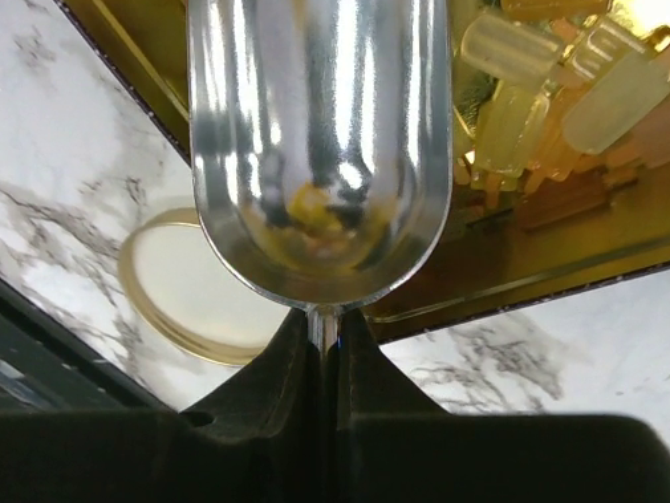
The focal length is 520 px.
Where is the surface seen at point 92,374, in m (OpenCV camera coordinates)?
(-0.150, 0.076, 0.324)

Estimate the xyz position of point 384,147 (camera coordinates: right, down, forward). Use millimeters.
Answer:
(11, -24, 119)

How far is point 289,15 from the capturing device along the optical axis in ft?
0.38

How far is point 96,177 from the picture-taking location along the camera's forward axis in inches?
8.70

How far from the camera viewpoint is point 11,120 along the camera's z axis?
0.21 metres

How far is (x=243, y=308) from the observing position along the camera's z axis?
0.24 metres

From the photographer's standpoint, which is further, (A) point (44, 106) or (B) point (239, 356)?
(B) point (239, 356)

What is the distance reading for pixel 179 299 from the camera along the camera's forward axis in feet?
0.83

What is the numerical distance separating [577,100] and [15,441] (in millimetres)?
146

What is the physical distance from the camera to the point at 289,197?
124mm

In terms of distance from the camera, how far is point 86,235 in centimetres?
24.5

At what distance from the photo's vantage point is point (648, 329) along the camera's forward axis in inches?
7.58

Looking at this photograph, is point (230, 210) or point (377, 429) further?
point (230, 210)

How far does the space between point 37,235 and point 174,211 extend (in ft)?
0.28

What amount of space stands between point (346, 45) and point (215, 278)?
0.476ft

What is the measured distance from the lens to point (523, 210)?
156 mm

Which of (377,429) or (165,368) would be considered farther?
(165,368)

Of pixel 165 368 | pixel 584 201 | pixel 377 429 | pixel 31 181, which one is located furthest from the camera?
pixel 165 368

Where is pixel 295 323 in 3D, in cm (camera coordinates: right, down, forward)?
(-1.0, 1.7, 12.7)

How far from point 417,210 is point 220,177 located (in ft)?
0.15

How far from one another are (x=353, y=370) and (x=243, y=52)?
0.247ft

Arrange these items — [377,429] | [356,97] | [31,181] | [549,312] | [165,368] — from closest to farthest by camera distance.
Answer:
1. [377,429]
2. [356,97]
3. [549,312]
4. [31,181]
5. [165,368]
